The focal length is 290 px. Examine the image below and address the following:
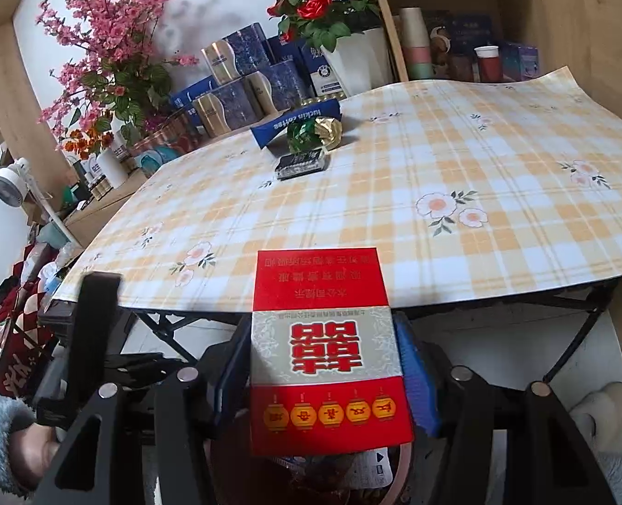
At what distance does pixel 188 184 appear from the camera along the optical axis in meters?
0.534

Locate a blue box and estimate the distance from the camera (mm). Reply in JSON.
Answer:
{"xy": [294, 120], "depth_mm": 404}

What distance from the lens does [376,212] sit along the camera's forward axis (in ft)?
0.871

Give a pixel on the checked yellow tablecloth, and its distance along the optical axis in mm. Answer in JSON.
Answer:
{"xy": [463, 175], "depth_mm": 265}

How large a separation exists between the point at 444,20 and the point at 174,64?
98.2 centimetres

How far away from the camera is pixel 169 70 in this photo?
0.948 metres

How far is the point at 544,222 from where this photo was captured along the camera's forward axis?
0.183 metres

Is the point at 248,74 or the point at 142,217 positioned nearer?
the point at 142,217

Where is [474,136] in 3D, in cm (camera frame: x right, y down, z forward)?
(22.0, -15.7, 31.7)

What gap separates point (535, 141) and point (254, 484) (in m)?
0.614

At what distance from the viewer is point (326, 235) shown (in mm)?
266

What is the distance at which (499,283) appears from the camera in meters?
0.165

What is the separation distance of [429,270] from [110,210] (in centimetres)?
136.8

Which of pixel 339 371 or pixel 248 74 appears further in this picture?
pixel 248 74

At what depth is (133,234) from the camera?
17.86 inches

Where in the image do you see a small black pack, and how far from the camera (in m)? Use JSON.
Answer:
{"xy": [301, 163], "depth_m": 0.363}

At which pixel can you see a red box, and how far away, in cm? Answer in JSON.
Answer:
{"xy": [324, 350], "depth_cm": 9.9}

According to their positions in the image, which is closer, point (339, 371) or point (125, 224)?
point (339, 371)

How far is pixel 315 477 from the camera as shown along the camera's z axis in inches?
12.65

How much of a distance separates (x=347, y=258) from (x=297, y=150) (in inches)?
13.41

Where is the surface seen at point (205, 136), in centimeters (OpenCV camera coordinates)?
(-41.5, -45.2, 99.5)
